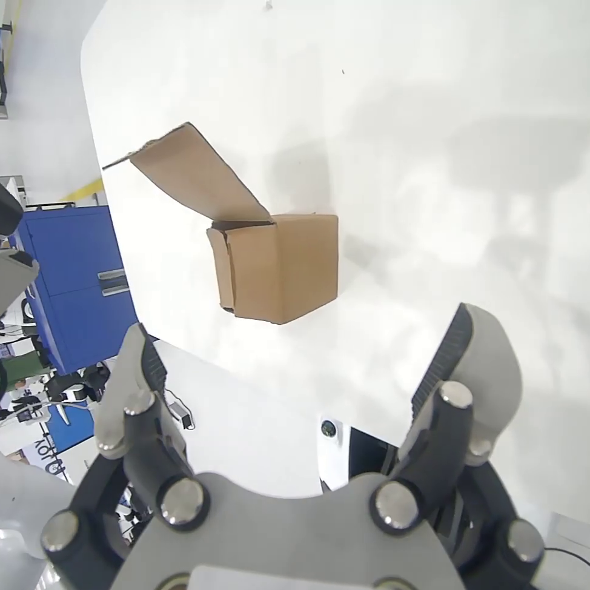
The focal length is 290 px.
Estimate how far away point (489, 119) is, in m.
0.17
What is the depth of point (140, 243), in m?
0.54
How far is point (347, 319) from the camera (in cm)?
28.2
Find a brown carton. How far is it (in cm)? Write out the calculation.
Location: (275, 265)
Edge pixels: (193, 126), (310, 311)
Size in the image = sqrt((310 - 193)**2 + (311 - 126)**2) = 219 px
Actual size ~ 15.4 cm
Depth = focal length * actual size / size in the image = 290 * 15.4 / 219 = 20.4 cm
